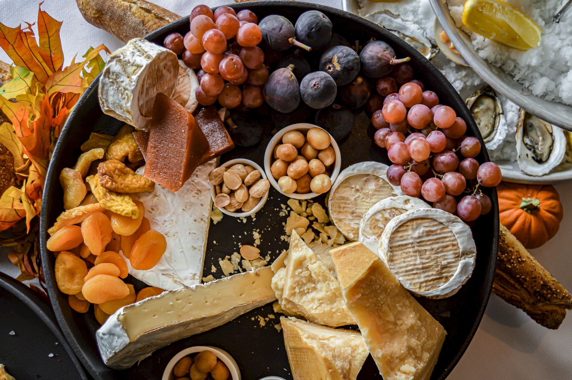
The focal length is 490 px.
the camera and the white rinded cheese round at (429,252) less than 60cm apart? Yep
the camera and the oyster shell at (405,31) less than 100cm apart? Yep
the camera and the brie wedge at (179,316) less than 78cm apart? Yep
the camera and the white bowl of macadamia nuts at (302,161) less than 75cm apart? Yep
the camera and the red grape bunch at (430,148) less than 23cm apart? Nope
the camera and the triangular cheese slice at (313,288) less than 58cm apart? Yep
